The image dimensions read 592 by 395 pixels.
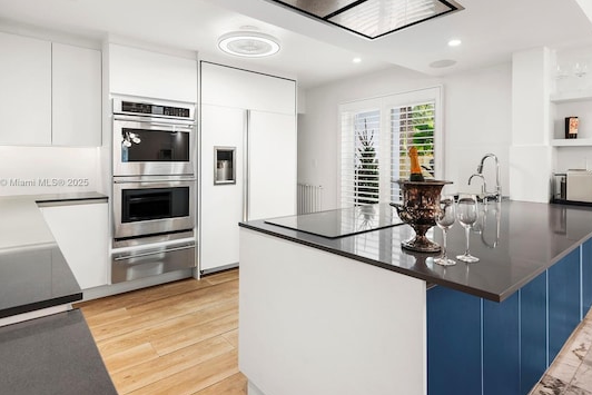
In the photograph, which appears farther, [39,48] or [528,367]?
[39,48]

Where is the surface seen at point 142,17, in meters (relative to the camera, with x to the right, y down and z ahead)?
(-1.21, -1.43, 2.77)

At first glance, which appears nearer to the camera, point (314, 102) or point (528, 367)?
point (528, 367)

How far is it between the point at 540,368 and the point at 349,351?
126cm

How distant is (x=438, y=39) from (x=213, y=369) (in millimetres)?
2734

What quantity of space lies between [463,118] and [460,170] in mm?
533

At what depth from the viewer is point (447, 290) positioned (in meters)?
1.19

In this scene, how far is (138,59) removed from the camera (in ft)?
10.7

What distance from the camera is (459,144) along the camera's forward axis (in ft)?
11.8

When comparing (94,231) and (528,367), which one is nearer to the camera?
(528,367)

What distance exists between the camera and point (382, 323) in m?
1.22

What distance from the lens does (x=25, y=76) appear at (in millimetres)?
2997

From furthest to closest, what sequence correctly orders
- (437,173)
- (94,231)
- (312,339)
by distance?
(437,173), (94,231), (312,339)

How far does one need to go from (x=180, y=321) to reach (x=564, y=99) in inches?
138

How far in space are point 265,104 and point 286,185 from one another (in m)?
1.01

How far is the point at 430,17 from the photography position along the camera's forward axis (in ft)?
6.99

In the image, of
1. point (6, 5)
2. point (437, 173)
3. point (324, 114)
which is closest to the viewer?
point (6, 5)

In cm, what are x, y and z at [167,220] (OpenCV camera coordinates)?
(-126, 23, 352)

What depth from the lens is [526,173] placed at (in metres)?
2.92

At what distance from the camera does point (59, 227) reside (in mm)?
3006

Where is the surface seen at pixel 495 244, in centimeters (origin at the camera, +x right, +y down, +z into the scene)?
(83, 19, 146)

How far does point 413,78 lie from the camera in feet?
12.9

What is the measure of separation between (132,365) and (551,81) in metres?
3.74
